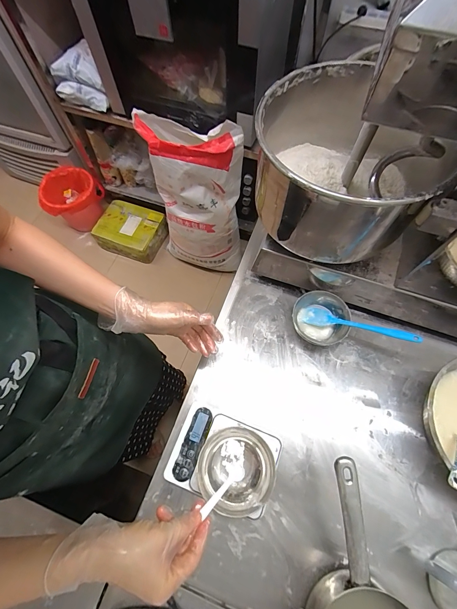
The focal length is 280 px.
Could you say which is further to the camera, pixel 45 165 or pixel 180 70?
pixel 45 165

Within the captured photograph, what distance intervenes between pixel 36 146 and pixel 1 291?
1.67 meters

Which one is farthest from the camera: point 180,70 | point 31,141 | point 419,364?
point 31,141

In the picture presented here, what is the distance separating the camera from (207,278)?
1.59 meters

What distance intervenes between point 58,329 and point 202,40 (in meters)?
1.04

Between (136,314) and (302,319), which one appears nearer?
(136,314)

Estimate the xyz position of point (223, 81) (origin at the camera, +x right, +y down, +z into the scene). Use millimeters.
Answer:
(-17, -783, 998)

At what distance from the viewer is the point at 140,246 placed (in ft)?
4.88

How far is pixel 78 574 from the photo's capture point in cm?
27.8

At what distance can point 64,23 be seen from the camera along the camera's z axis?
111.8cm

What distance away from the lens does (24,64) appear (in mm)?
1129

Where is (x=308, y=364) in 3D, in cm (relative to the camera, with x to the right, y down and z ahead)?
(16.1, 12.1, 57.0)

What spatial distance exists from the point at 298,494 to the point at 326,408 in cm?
15.3

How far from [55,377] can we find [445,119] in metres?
0.56

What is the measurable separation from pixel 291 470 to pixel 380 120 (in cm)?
52.1

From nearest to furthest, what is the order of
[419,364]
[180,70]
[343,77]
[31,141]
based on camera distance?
[343,77] → [419,364] → [180,70] → [31,141]

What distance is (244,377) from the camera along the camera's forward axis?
0.56 metres

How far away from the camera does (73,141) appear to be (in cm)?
140.6

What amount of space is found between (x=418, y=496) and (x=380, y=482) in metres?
0.06

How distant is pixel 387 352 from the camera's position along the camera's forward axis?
57.4 centimetres

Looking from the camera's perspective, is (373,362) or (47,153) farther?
(47,153)

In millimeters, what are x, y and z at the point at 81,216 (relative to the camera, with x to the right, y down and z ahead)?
(-806, -485, 1558)

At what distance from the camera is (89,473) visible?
1.898 ft
